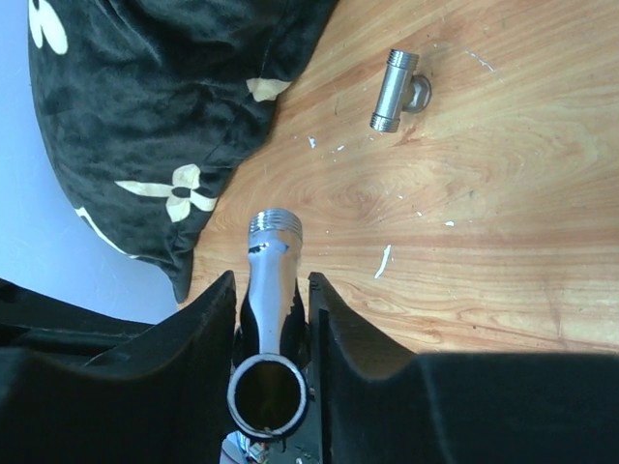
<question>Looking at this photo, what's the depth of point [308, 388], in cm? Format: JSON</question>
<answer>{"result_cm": 10.8}</answer>
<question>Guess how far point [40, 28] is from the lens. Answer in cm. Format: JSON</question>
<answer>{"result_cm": 40.4}</answer>
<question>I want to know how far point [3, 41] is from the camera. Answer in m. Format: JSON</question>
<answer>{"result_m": 0.669}</answer>
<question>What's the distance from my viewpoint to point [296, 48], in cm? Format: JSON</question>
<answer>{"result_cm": 37.4}</answer>
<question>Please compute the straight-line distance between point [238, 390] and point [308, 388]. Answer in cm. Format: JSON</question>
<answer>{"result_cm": 1.8}</answer>
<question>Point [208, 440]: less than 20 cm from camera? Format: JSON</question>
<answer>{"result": true}</answer>
